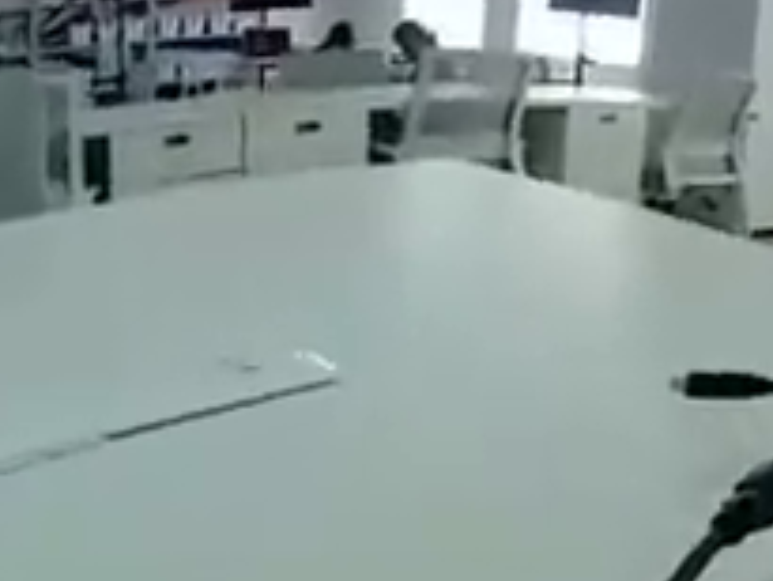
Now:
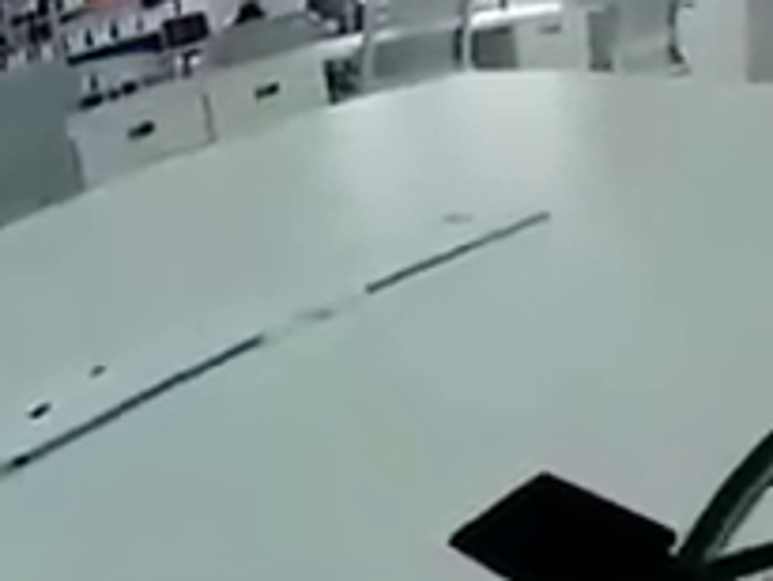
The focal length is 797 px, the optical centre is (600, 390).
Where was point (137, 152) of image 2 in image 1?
[167, 164]
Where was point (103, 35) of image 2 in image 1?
[196, 27]
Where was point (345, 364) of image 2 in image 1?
[28, 519]
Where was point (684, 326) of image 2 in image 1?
[313, 579]
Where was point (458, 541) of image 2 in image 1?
out of view
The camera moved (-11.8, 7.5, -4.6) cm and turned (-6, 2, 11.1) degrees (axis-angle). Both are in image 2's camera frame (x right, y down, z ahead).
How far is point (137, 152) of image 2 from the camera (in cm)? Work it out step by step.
Match in image 1: (167, 164)
Lens distortion: too large to triangulate
Estimated depth: about 184.5 cm
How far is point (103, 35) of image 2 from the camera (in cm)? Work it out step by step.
Match in image 1: (196, 27)
Lens distortion: too large to triangulate
Estimated depth: about 513.2 cm
